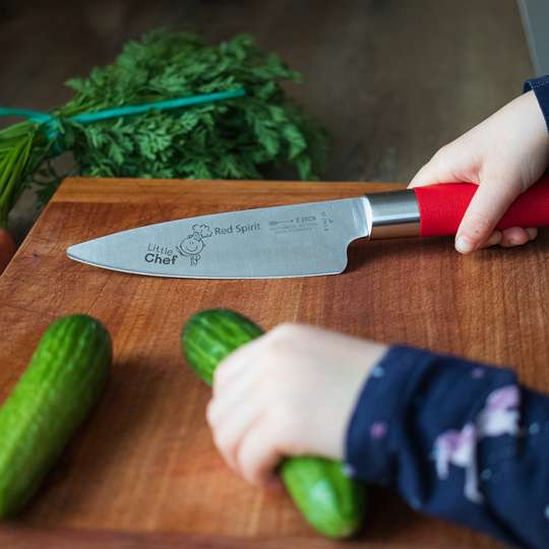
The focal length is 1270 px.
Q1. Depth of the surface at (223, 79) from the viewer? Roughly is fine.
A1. 73 centimetres

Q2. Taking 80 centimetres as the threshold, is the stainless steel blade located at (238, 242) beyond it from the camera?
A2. nope

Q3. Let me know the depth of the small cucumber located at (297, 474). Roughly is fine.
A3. 44 centimetres

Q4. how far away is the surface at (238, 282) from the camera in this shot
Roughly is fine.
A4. 57 centimetres

